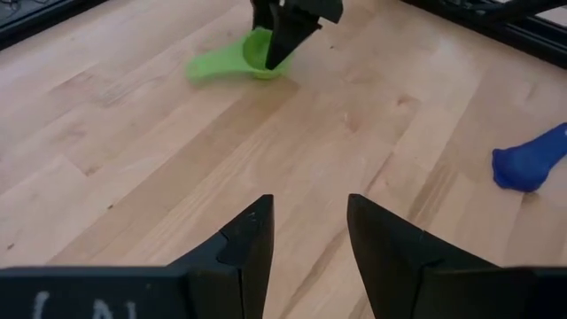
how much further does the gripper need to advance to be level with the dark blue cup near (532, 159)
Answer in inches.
8.0
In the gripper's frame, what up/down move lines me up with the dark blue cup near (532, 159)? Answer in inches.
2.0 down
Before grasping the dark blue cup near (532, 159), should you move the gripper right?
Yes
